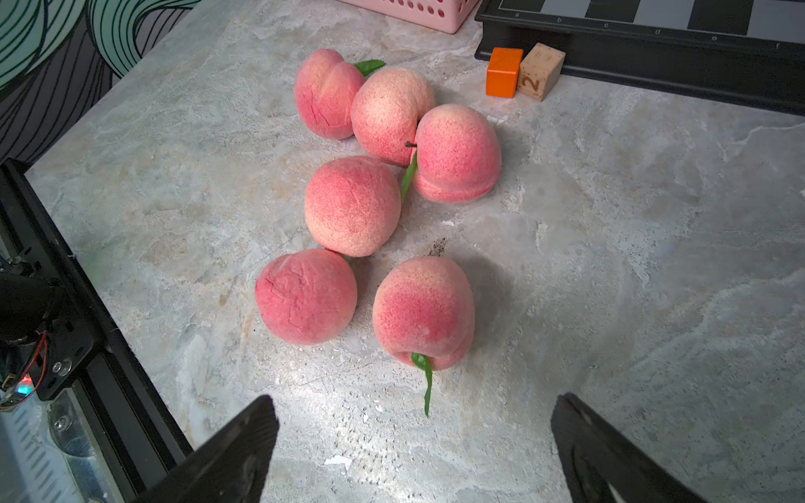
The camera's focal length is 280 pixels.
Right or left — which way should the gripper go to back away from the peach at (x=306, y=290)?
right

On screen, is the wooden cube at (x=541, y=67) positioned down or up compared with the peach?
up

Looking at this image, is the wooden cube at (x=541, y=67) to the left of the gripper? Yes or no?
no

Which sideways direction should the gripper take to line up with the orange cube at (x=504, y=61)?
right

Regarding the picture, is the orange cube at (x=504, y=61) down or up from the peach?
up

